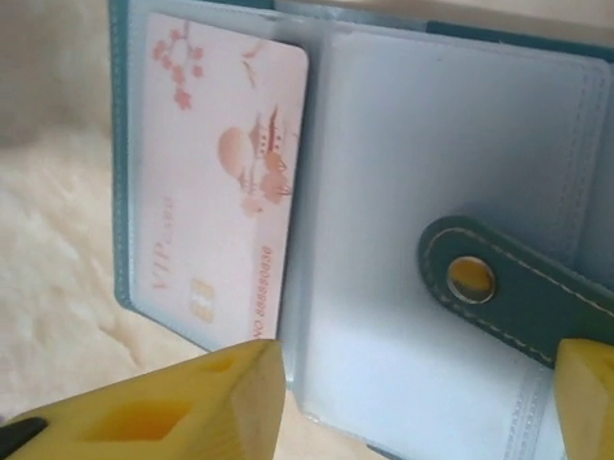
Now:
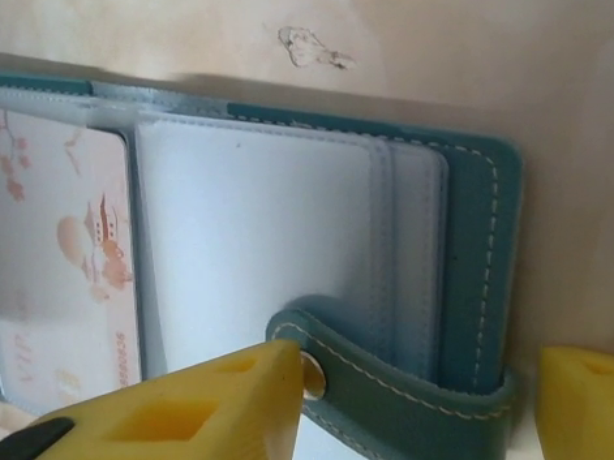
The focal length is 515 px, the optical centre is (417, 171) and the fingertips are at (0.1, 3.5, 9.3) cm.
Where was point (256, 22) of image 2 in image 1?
out of view
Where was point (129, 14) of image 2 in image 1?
out of view
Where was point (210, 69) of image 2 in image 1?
out of view
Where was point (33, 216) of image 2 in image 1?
[196, 126]
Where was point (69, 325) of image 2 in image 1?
[214, 236]
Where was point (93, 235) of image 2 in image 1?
[256, 147]
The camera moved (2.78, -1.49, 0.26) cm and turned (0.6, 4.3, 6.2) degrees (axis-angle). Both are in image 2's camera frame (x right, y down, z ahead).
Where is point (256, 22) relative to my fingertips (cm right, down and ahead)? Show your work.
Match in image 1: out of view, so can't triangulate
Depth by eye ≈ 9.9 cm
Right of the camera = (x − centre x) × depth ÷ focal length = (256 − 417) × 9.9 ÷ 515 = -3.1 cm
Down from the camera = (y − centre y) × depth ÷ focal length = (22 − 171) × 9.9 ÷ 515 = -2.9 cm
Offset = (right, down, depth) − fingertips = (-3.1, -2.9, 9.9) − (0.1, 3.5, 9.3) = (-3.2, -6.4, 0.6) cm
Between the fingers? no
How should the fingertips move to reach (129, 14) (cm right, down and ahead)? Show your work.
Match in image 1: out of view, so can't triangulate
Depth by eye ≈ 11.2 cm
Right of the camera = (x − centre x) × depth ÷ focal length = (129 − 417) × 11.2 ÷ 515 = -6.3 cm
Down from the camera = (y − centre y) × depth ÷ focal length = (14 − 171) × 11.2 ÷ 515 = -3.4 cm
Offset = (right, down, depth) − fingertips = (-6.3, -3.4, 11.2) − (0.1, 3.5, 9.3) = (-6.4, -6.9, 1.9) cm
Between the fingers? no
